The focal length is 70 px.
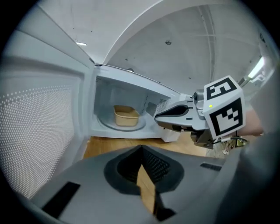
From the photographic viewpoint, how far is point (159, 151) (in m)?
0.082

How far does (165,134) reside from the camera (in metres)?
0.304

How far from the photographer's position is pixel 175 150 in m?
0.275

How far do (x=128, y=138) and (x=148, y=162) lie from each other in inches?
7.38

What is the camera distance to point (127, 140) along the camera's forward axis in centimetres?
26.1

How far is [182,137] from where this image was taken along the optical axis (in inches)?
15.79

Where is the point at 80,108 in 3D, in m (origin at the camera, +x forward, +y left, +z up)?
(0.124, 0.138, 0.009)

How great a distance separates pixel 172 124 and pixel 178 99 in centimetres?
18.3

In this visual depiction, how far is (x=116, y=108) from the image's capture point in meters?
0.368

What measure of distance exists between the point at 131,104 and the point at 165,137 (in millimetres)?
320

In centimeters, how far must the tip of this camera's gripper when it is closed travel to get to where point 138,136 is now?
16.6

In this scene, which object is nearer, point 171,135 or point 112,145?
point 112,145

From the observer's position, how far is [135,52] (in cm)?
271.6

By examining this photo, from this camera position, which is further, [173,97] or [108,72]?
[173,97]

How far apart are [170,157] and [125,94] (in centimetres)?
44.0

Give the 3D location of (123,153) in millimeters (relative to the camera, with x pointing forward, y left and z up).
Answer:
(77, 22, -54)

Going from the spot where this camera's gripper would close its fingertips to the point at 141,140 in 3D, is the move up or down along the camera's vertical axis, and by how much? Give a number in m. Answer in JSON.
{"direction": "down", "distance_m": 0.075}

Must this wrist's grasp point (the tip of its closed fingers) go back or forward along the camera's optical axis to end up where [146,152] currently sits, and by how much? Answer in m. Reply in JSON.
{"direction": "back", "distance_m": 0.019}

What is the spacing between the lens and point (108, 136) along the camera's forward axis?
22.2cm

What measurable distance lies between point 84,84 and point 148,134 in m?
0.283

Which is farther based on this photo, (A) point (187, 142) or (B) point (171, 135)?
(A) point (187, 142)

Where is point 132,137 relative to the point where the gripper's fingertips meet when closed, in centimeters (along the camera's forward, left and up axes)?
(14.9, 3.8, -4.9)

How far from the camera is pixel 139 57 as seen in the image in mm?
3074

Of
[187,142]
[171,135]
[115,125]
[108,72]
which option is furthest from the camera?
[187,142]

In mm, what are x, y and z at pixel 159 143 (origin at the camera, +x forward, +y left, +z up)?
(296, -96, -154)

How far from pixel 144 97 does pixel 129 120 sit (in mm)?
268

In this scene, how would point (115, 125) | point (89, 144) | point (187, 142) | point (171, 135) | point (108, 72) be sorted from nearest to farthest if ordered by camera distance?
point (108, 72)
point (89, 144)
point (115, 125)
point (171, 135)
point (187, 142)
